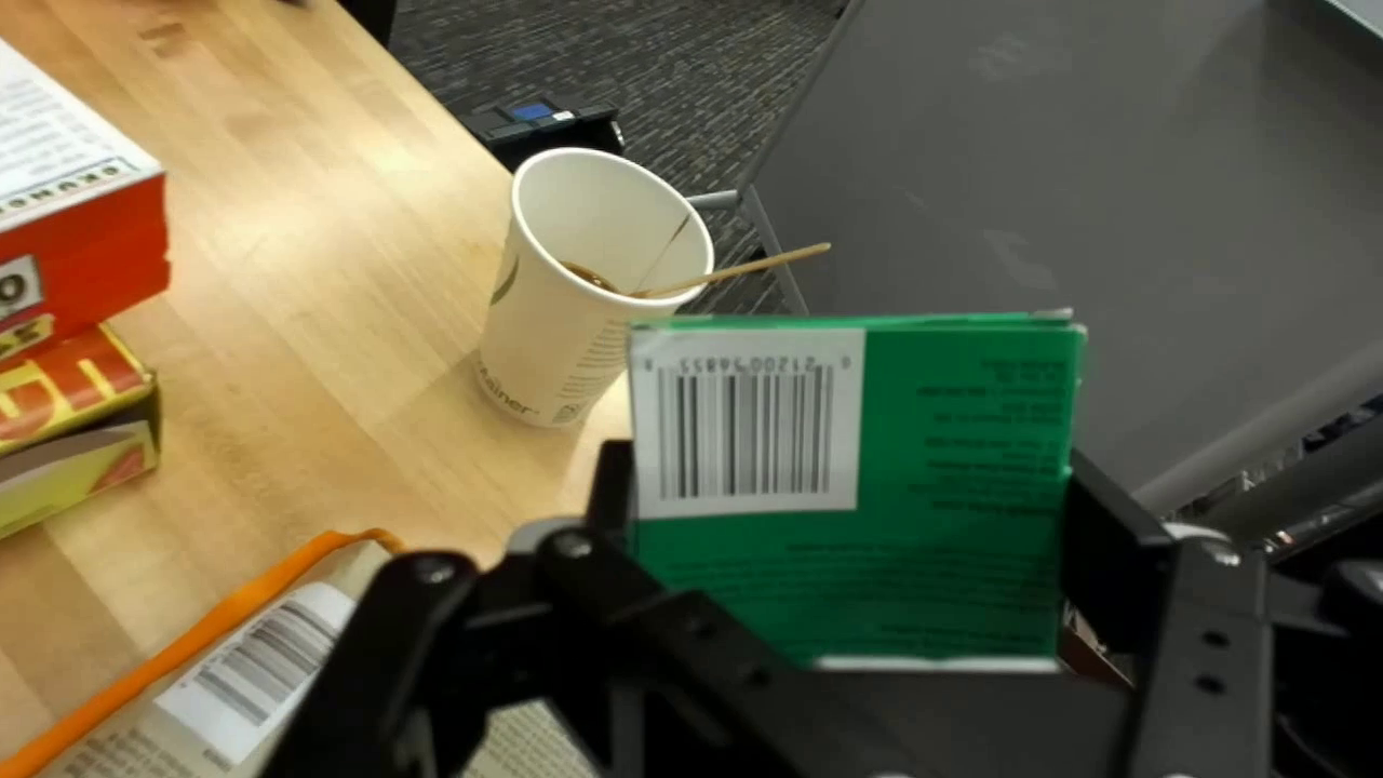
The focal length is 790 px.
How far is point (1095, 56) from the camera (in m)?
1.186
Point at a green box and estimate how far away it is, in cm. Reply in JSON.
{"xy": [962, 432], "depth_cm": 14.8}
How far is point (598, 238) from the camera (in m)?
0.371
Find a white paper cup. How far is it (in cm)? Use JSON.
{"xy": [552, 335], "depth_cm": 32.0}
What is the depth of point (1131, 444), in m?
1.129
